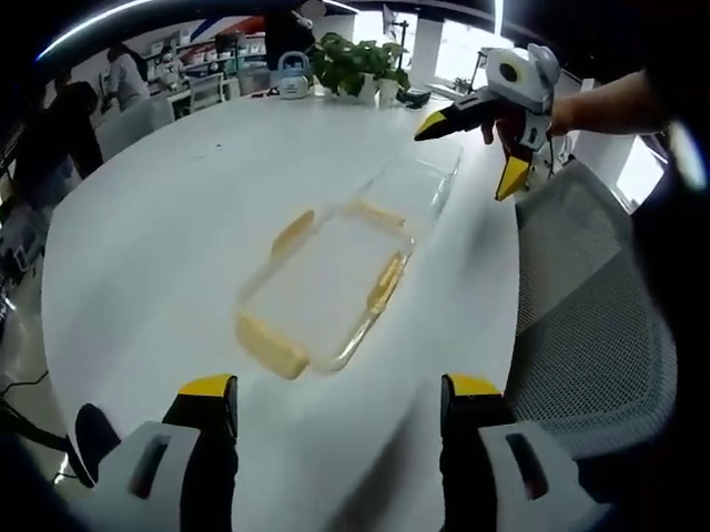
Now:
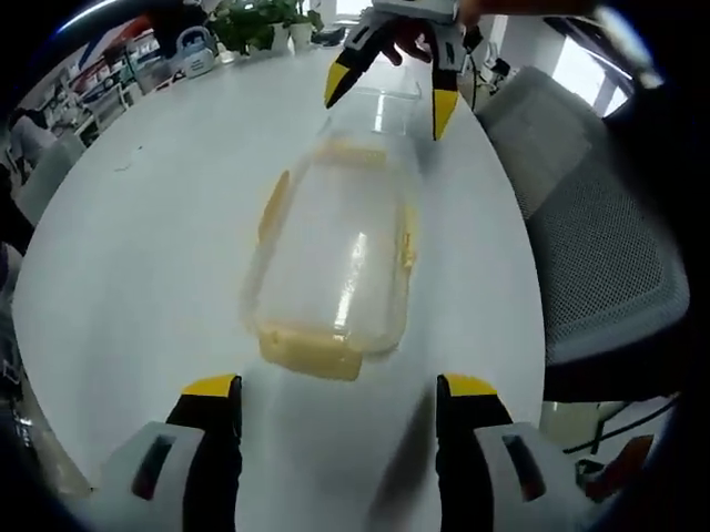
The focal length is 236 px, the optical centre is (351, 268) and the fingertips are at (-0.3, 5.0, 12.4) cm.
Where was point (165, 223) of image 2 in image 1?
[211, 214]
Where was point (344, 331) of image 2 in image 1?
[302, 343]
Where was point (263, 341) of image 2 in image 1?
[238, 323]
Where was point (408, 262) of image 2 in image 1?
[374, 309]
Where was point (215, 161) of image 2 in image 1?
[270, 181]
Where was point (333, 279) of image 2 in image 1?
[312, 303]
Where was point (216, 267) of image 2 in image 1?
[232, 262]
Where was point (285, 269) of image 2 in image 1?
[281, 283]
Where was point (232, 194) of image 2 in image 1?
[268, 213]
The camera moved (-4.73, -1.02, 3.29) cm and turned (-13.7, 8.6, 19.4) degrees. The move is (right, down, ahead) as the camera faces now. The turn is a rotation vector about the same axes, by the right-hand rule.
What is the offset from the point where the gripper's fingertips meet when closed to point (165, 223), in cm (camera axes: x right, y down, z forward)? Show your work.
Match in image 1: (211, 214)
Lens distortion: too large to triangulate
Depth ≈ 18.7 cm
Right of the camera ≈ -19.6 cm
Down from the camera ≈ -4.8 cm
Offset = (right, down, depth) − fingertips = (-19.6, -4.8, 18.7) − (-0.3, 5.0, 12.4) = (-19.3, -9.8, 6.3) cm
If I closed now, would that point be between the fingertips? no
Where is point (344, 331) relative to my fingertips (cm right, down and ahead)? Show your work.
Match in image 1: (302, 343)
Lens distortion: small
With the camera's turn undone = (302, 343) rotated by (13.7, -8.6, -19.4) degrees = (286, 304)
Disparity in x = 286 − 344 = -58 px
Pixels from centre = 286 − 351 = -65 px
Depth = (focal length × move right − pixels from centre × move ahead) ÷ disparity = (236 × (-4.73) − (-65) × 3.29) ÷ (-58) = (-1116.28 − (-213.85)) ÷ (-58) = -902.43 ÷ (-58) = 15.6 cm
Right of the camera = (x − centre x) × depth ÷ focal length = (344 − 351) × 15.6 ÷ 236 = -0.5 cm
Down from the camera = (y − centre y) × depth ÷ focal length = (331 − 268) × 15.6 ÷ 236 = 4.2 cm
Offset = (right, down, depth) − fingertips = (-0.5, 4.2, 15.6) − (-0.3, 5.0, 12.4) = (-0.2, -0.8, 3.2) cm
If I closed now, would that point be between the fingertips? no
